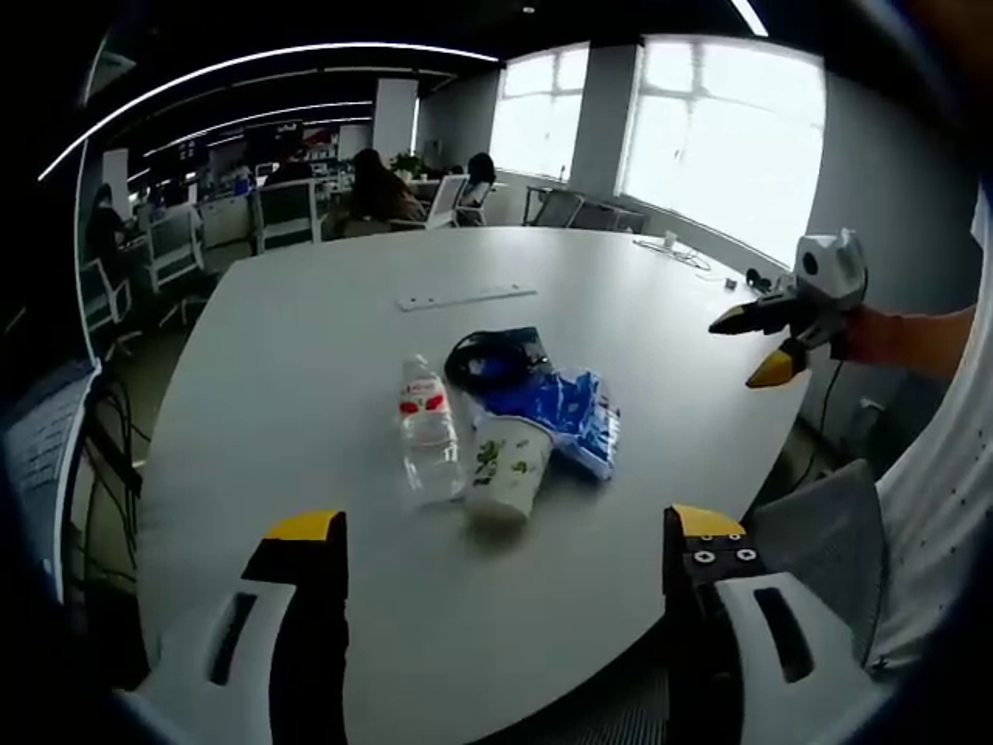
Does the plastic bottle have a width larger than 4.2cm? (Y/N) Y.
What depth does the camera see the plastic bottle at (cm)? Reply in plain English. In this image, the depth of the plastic bottle is roughly 28.9cm.
